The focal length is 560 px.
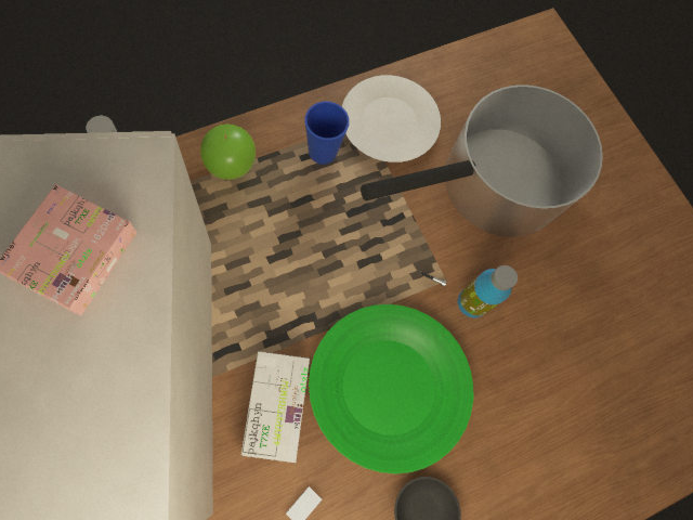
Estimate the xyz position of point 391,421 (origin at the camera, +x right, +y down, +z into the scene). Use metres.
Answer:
(0.061, 0.222, 0.777)

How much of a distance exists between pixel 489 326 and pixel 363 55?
1.42 m

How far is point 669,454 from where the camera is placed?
810 mm

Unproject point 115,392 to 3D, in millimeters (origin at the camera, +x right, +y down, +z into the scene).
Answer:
(-193, 111, 461)

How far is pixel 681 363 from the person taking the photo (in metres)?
0.86

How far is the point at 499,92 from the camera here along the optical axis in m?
0.85

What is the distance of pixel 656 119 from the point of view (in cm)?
203.3

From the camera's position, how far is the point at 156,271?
49.8 centimetres

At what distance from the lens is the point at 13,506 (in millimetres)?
425

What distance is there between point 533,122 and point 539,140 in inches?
1.45

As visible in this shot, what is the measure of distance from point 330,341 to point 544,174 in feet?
1.47

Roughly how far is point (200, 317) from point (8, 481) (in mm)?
284

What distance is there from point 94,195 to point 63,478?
24.7 cm

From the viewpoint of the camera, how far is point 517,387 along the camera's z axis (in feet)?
2.68

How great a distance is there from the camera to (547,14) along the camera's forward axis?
1.05 metres

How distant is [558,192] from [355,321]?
40.0 cm

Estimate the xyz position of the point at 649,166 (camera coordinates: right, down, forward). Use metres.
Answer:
(0.502, -0.156, 0.964)

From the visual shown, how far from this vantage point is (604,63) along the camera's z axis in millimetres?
2091
